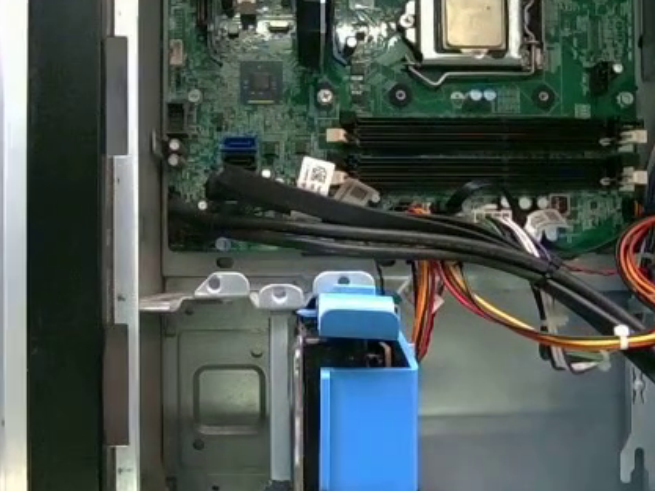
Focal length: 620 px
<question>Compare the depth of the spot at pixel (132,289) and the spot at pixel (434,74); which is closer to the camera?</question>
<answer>the spot at pixel (132,289)</answer>
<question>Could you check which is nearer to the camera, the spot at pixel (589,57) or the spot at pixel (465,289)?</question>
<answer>the spot at pixel (465,289)</answer>
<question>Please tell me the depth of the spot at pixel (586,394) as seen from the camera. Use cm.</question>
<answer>33.6cm</answer>
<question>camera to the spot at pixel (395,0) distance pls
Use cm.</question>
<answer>32.3cm</answer>
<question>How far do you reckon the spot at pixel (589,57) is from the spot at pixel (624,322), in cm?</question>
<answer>15.5cm</answer>
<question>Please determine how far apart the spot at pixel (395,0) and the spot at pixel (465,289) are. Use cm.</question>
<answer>16.0cm</answer>
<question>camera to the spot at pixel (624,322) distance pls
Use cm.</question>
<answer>24.6cm</answer>
